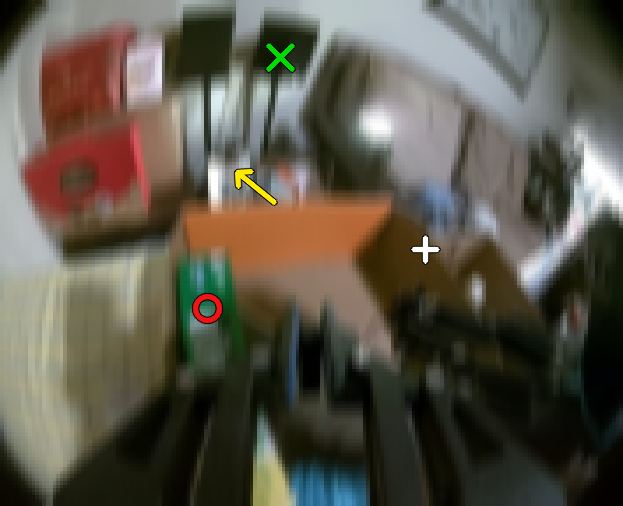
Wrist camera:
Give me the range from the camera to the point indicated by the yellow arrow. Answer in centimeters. About 58.1 centimeters
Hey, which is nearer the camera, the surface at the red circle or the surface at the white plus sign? The surface at the red circle
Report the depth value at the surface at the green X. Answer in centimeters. About 54.3 centimeters
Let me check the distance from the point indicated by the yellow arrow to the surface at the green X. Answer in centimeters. About 38.9 centimeters
